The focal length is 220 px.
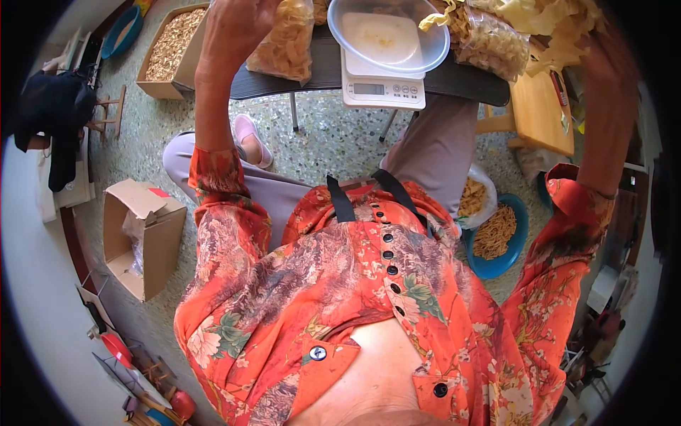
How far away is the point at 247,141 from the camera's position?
28.10 inches

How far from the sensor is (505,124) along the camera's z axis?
1.570 ft

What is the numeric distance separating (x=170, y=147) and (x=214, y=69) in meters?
0.271

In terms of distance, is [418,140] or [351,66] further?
[418,140]

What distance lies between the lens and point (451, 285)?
0.677ft

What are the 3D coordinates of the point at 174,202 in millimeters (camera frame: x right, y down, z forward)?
(-682, -23, 726)

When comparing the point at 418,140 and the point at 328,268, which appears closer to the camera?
the point at 328,268

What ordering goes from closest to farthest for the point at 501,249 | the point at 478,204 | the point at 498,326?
the point at 498,326 → the point at 478,204 → the point at 501,249

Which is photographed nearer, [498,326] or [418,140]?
[498,326]

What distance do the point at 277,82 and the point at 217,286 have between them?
0.309 metres

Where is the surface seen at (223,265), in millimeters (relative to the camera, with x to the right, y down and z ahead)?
(-126, 63, 211)

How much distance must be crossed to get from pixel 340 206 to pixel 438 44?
325 mm

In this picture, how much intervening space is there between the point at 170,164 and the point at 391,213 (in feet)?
1.402

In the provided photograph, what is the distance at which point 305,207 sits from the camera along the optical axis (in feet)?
1.342

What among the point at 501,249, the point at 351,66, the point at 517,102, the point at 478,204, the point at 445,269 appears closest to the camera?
the point at 445,269

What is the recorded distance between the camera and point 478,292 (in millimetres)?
215

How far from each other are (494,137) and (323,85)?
1.020 metres

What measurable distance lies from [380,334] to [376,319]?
0.014m

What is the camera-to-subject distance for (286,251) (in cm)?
31.7

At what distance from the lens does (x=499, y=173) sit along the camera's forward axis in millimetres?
909

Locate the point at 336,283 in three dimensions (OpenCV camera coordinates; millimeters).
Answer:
(-1, 78, 219)

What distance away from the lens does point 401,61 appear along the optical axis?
0.270 metres

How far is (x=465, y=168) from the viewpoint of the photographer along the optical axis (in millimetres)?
395
